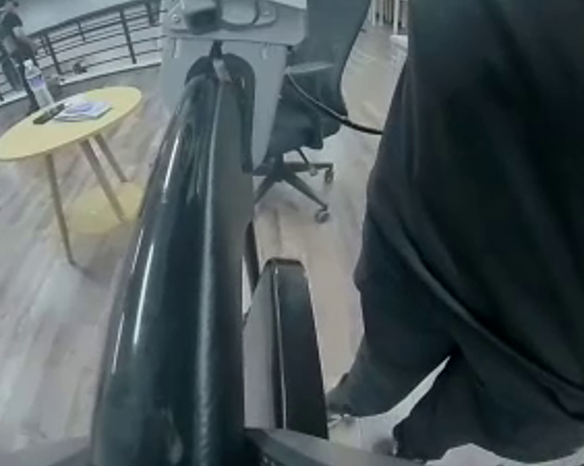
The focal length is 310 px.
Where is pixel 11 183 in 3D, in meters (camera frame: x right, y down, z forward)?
(-2.180, -0.499, 1.866)

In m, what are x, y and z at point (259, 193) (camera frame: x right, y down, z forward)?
(-0.160, -0.205, 1.647)

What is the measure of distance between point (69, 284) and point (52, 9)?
14.368ft

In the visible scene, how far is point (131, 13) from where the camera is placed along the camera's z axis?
3.48 meters

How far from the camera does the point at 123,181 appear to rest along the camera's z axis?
135.2cm

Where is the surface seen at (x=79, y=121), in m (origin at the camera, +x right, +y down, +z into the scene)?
(-0.675, -0.407, 0.876)

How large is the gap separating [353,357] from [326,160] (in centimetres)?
130.5

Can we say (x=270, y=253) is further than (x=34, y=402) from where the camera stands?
Yes

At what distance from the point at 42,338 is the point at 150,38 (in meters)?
4.31

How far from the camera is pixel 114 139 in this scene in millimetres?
2305

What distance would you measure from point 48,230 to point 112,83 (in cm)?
297.7

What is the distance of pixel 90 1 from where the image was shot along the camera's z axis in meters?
3.23

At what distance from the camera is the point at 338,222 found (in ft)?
5.33

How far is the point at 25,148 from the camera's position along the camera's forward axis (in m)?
0.76

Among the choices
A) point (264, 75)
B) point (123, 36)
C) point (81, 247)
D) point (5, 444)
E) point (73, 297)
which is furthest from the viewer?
point (123, 36)

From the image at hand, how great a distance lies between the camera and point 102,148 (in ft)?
3.94

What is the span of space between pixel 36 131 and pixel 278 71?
1099mm

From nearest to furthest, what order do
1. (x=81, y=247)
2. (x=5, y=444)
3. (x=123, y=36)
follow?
(x=5, y=444) → (x=81, y=247) → (x=123, y=36)

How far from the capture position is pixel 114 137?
233.8 cm

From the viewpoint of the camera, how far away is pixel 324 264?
1410 millimetres

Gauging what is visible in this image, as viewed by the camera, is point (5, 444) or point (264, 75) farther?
point (5, 444)

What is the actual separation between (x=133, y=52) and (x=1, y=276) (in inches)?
152.44
